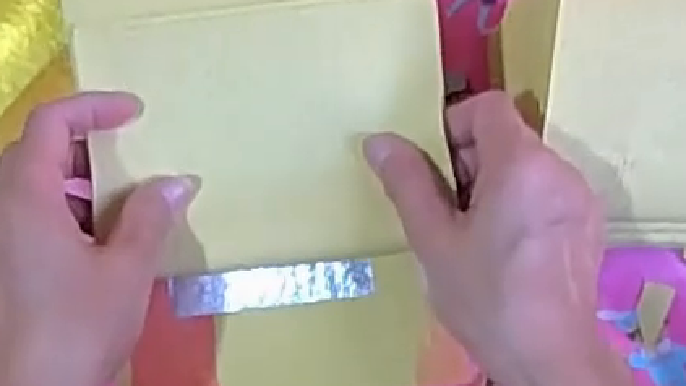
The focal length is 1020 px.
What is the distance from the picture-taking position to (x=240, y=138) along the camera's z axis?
0.45 m

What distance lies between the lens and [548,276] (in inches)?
15.44

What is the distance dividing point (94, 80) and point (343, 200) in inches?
4.79

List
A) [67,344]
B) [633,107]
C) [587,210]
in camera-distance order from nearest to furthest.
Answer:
[67,344] < [587,210] < [633,107]

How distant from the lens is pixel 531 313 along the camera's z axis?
1.254 feet

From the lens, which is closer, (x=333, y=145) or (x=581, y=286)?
(x=581, y=286)

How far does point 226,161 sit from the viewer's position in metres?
0.45

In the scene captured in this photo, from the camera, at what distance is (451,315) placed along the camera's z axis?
395mm

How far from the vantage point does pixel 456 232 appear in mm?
406

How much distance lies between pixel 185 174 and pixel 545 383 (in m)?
0.18

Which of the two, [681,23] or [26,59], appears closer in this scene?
[681,23]

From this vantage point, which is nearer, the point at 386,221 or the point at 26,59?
the point at 386,221

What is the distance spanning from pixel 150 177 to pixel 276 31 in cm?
8.5

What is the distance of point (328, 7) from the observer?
44.8 cm

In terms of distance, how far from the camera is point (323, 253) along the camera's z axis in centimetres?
45.0

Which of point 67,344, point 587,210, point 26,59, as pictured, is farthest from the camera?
point 26,59

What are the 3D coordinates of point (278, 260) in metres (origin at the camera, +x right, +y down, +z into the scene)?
(-0.029, 0.030, 0.450)

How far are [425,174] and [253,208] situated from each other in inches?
3.09

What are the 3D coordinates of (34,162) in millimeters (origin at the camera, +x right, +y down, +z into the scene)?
(-122, -12, 400)

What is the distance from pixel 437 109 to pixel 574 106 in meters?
0.06

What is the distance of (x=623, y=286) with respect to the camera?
57.1 cm

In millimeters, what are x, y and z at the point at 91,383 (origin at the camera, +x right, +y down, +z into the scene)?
(-93, 71, 375)

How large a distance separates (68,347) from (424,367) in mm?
168
